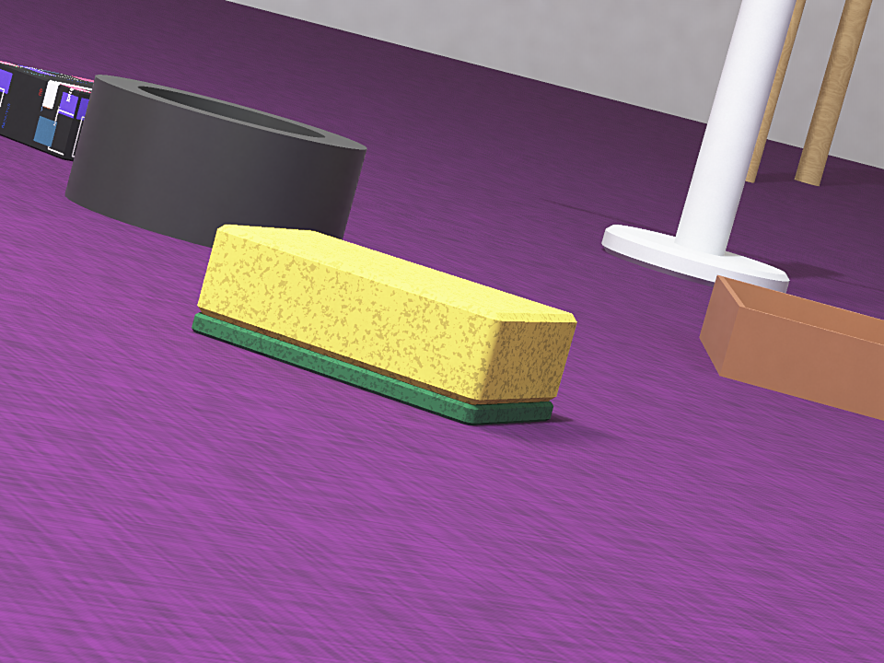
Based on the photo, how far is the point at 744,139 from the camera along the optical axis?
1.64 meters

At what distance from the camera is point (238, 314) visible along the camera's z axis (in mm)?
912

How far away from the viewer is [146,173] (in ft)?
3.79

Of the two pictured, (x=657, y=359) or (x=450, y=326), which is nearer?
(x=450, y=326)

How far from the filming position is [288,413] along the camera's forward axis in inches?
32.10

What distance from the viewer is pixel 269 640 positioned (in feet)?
1.82

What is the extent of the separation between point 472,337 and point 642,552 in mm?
145

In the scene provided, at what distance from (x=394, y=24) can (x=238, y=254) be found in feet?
11.22

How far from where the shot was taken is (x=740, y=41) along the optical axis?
1.63 metres

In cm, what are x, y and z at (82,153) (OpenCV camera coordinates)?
(-13.9, -6.9, 118.2)

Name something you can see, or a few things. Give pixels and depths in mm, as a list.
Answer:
- sponge [384,325]: 892 mm

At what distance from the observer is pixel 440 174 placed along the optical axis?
1899mm

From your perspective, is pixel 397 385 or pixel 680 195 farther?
pixel 680 195

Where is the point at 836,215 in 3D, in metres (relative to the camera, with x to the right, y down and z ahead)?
(0.360, -0.106, 2.797)

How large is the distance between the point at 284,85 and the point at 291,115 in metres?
0.36

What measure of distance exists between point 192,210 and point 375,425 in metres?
0.33

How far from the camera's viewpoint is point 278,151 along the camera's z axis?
1155 mm

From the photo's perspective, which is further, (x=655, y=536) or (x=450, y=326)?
(x=450, y=326)
